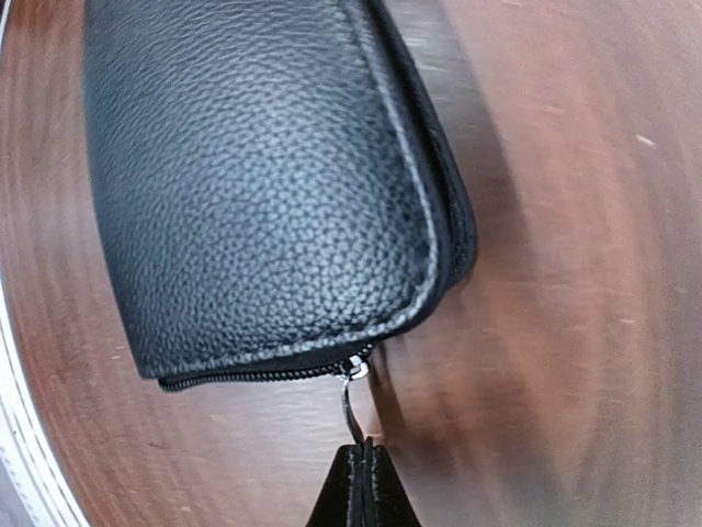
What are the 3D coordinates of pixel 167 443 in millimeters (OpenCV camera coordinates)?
(-76, 73, 123)

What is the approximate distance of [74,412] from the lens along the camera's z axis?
143 millimetres

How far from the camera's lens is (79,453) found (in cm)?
14.7

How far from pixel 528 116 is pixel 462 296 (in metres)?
0.050

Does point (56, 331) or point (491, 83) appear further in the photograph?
point (56, 331)

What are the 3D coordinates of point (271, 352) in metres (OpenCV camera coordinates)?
(-0.017, 0.019, 0.073)

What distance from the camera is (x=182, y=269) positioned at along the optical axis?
0.250ft

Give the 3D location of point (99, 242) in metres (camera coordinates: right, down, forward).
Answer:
(-0.104, -0.008, 0.126)

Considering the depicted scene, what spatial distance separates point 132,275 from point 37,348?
0.144 meters

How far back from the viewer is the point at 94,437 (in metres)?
0.139

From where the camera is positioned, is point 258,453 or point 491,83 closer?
point 491,83

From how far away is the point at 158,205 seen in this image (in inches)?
3.01

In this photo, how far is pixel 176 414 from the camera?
0.395ft

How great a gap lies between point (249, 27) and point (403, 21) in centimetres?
4.6

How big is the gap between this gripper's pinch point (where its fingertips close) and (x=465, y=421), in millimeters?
30

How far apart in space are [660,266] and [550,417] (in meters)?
0.052

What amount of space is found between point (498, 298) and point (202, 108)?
0.083m

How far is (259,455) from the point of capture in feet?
0.366

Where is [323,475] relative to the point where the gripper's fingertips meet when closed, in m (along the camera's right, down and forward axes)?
(-0.012, 0.014, 0.014)

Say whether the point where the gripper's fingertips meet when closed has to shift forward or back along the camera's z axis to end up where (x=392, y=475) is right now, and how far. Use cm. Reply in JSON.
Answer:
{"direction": "back", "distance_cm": 1.8}

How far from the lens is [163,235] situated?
0.252 feet

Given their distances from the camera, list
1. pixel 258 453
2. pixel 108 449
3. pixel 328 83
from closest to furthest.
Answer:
1. pixel 328 83
2. pixel 258 453
3. pixel 108 449

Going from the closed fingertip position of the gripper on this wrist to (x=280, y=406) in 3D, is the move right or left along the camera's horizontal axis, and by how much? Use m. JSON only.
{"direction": "left", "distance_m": 0.025}

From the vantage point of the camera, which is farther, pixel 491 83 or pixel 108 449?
pixel 108 449

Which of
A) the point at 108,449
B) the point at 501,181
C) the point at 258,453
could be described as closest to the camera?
the point at 501,181

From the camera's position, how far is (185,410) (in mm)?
119
